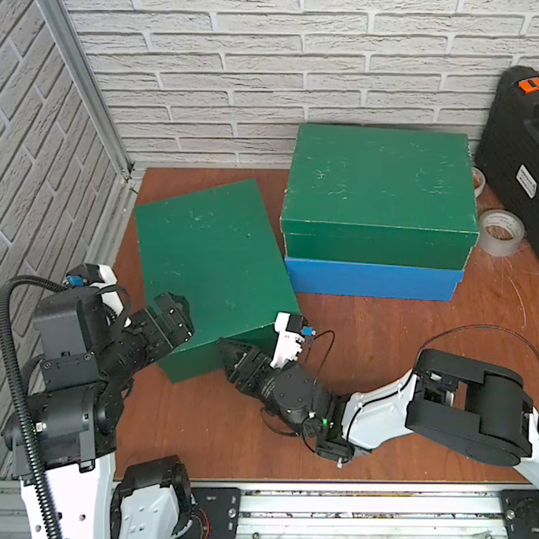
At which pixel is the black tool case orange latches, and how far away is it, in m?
(525, 121), 0.993 m
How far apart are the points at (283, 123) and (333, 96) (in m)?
0.142
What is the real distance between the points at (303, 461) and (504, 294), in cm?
51.5
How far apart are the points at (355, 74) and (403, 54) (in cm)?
11.2
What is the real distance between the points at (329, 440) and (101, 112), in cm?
86.8
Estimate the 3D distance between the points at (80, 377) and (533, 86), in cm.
93.1
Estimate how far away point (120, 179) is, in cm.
126.8
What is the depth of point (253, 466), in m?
0.804
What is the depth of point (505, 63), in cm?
105.3
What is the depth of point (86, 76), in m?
1.039
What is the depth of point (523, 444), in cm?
53.1
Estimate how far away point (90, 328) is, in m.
0.490
